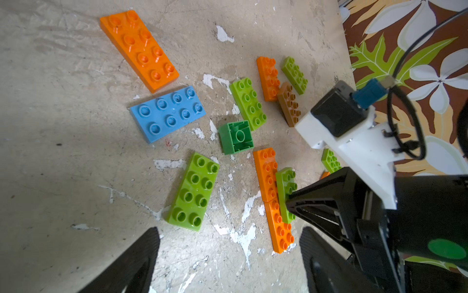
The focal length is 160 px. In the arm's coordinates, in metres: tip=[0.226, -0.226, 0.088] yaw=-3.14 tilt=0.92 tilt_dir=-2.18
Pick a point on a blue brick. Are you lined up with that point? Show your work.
Blue brick: pixel (168, 114)
Going straight down, the gripper lands at: (188, 220)
Gap right in the image ≈ -0.025 m
Gap up in the image ≈ 0.088 m
Image right, in the arm's axes = (cos(yaw), sin(yaw)) = (cos(-3.14), sin(-3.14)) = (-1.000, -0.002)
Image up, in the arm's axes = (-sin(yaw), cos(yaw)) = (0.002, -1.000)
Move = gap right × image right + gap up × image up = -0.025 × (-1.000, -0.002) + 0.088 × (0.002, -1.000) = (0.025, -0.088) m
Goal = tip + move = (0.226, -0.226) + (0.025, -0.088) = (0.251, -0.314) m
Length of the move = √(0.025² + (-0.088)²) = 0.091 m
Lined up (within 0.02 m)? 0.091 ≥ 0.02, so no
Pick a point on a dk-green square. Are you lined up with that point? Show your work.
Dk-green square: pixel (237, 138)
Going straight down, the gripper lands at: (188, 220)
Gap right in the image ≈ 0.046 m
Gap up in the image ≈ 0.075 m
Image right, in the arm's axes = (cos(yaw), sin(yaw)) = (cos(-3.14), sin(-3.14)) = (-1.000, -0.002)
Image up, in the arm's axes = (-sin(yaw), cos(yaw)) = (0.002, -1.000)
Move = gap right × image right + gap up × image up = 0.046 × (-1.000, -0.002) + 0.075 × (0.002, -1.000) = (-0.046, -0.075) m
Goal = tip + move = (0.226, -0.226) + (-0.046, -0.075) = (0.180, -0.301) m
Length of the move = √((-0.046)² + (-0.075)²) = 0.088 m
Lined up (within 0.02 m)? 0.088 ≥ 0.02, so no
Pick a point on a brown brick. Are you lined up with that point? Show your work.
Brown brick: pixel (288, 104)
Going straight down, the gripper lands at: (188, 220)
Gap right in the image ≈ 0.148 m
Gap up in the image ≈ 0.144 m
Image right, in the arm's axes = (cos(yaw), sin(yaw)) = (cos(-3.14), sin(-3.14)) = (-1.000, -0.002)
Image up, in the arm's axes = (-sin(yaw), cos(yaw)) = (0.002, -1.000)
Move = gap right × image right + gap up × image up = 0.148 × (-1.000, -0.002) + 0.144 × (0.002, -1.000) = (-0.148, -0.144) m
Goal = tip + move = (0.226, -0.226) + (-0.148, -0.144) = (0.078, -0.370) m
Length of the move = √((-0.148)² + (-0.144)²) = 0.206 m
Lined up (within 0.02 m)? 0.206 ≥ 0.02, so no
